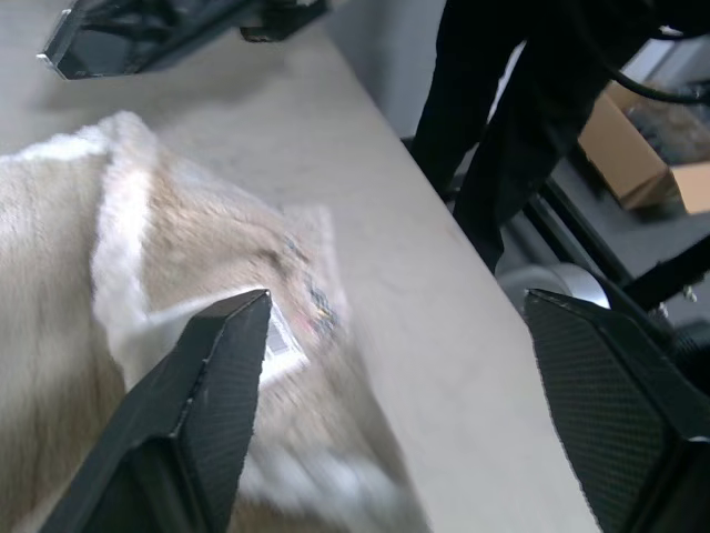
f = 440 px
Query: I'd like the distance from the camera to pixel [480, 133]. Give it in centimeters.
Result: It's 89.2 cm away.
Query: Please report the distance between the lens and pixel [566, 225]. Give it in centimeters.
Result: It's about 100.5 cm away.
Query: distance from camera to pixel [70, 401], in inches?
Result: About 5.1 in from the camera.
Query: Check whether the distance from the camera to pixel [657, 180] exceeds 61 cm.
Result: Yes.
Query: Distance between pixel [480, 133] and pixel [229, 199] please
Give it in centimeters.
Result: Roughly 81.5 cm.
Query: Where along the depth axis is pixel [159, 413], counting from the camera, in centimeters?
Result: Somewhere near 6.1 cm.
